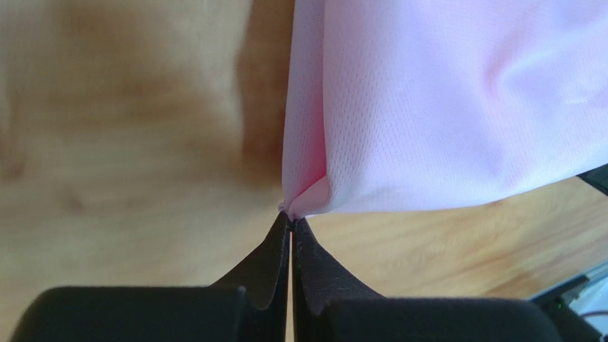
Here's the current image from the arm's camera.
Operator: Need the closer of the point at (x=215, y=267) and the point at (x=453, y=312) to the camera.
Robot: the point at (x=453, y=312)
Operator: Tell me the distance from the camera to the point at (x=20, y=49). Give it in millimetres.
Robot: approx. 86 millimetres
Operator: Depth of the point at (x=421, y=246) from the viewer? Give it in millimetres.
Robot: approx. 248 millimetres
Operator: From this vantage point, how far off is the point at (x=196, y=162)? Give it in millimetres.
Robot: approx. 127 millimetres
